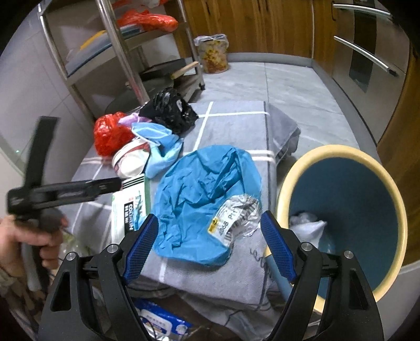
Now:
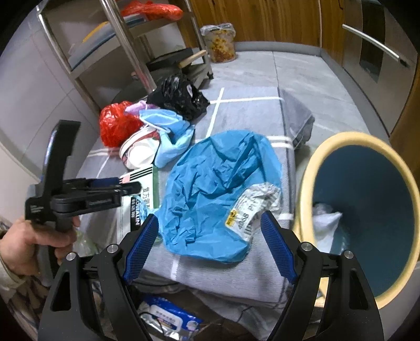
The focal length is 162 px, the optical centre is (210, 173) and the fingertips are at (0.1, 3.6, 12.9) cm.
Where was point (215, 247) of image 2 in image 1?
[199, 251]
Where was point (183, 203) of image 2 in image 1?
[170, 211]
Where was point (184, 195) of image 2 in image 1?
[171, 204]
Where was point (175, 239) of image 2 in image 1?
[162, 244]
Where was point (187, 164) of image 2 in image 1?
[174, 176]
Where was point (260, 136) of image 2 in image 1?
[242, 151]
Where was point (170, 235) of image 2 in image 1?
[158, 240]
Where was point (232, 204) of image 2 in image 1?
[214, 213]
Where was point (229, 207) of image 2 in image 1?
[211, 216]
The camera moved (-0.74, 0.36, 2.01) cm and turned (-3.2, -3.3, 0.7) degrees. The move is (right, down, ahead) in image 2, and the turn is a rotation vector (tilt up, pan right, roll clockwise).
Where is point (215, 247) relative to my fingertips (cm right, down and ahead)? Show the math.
Match in image 1: (199, 251)
Lens distortion: small
Without the rotation = (199, 251) rotated by (3.2, 3.3, -0.7) degrees = (209, 240)
Disparity in y = 240 - 247 = -7 px, too small to triangulate
Depth by eye ≈ 15.1 cm
Right of the camera ≈ 0.5 cm
Down from the camera ≈ 7.4 cm
From the fingertips = (right, down, depth) - fingertips = (0.5, 7.4, 15.1) - (0.1, 3.6, 12.9) = (0.4, 3.8, 2.2) cm
Between the fingers? no
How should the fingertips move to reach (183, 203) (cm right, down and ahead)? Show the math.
Match in image 1: (170, 211)
Lens distortion: small
Without the rotation = (170, 211) rotated by (3.2, 3.3, -0.7) degrees = (181, 202)
Disparity in x = 181 - 183 = -2 px, too small to triangulate
Depth by eye ≈ 17.8 cm
Right of the camera = (x - centre x) * depth / focal length = (183 - 210) * 17.8 / 162 = -3.0 cm
Down from the camera = (y - centre y) * depth / focal length = (203 - 173) * 17.8 / 162 = 3.3 cm
From the fingertips = (right, down, depth) - fingertips = (-3.0, 3.3, 17.8) - (0.1, 3.6, 12.9) = (-3.1, -0.3, 4.9) cm
Between the fingers? no
